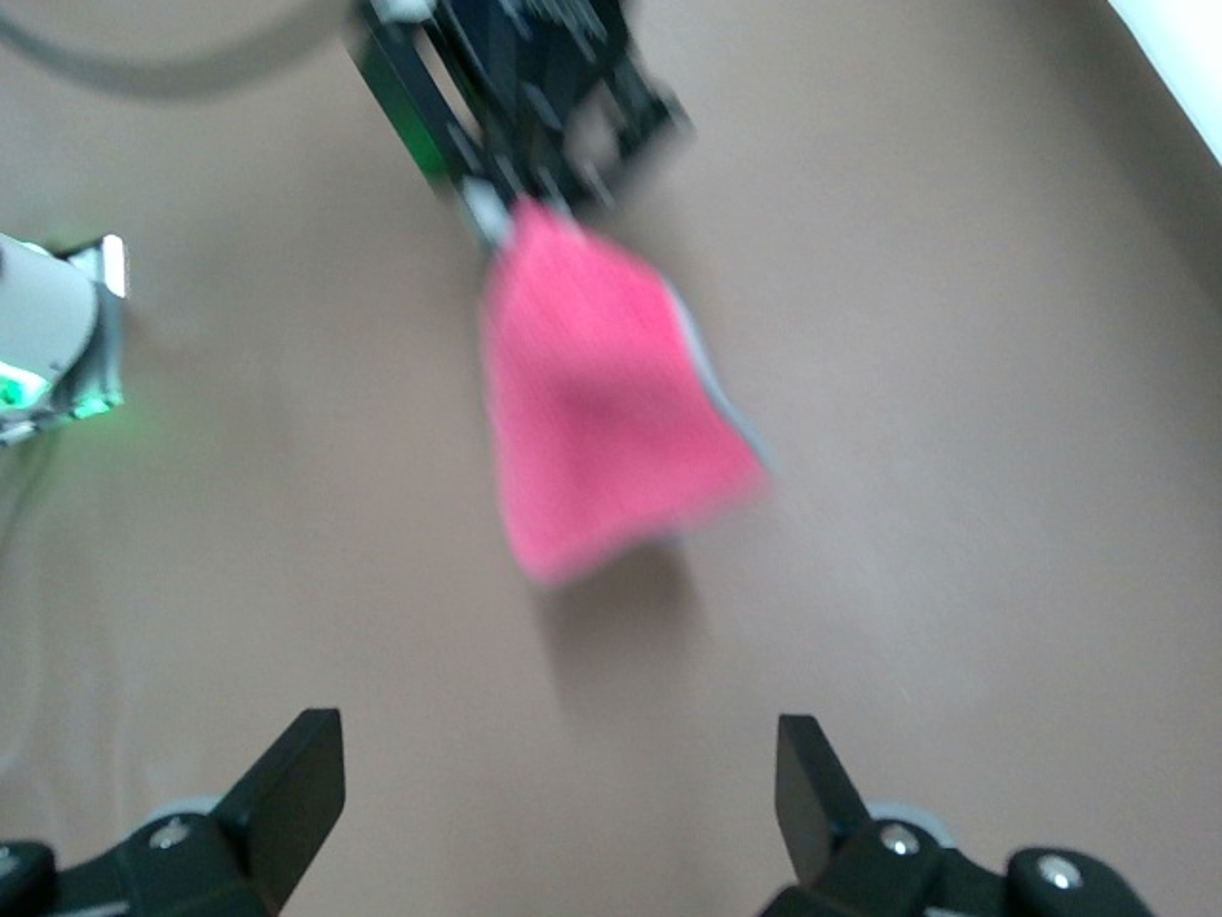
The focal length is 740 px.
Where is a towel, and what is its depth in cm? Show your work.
Pixel: (600, 392)
Endpoints: (489, 415), (693, 324)
Size in the image = √((693 − 489)² + (415 − 324)²) = 223 px
Actual size ≈ 12.5 cm
Distance = focal length × actual size / size in the image = 740 × 12.5 / 223 = 41.5 cm
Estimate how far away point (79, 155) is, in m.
0.803
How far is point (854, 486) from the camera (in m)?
0.523
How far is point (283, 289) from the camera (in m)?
0.685
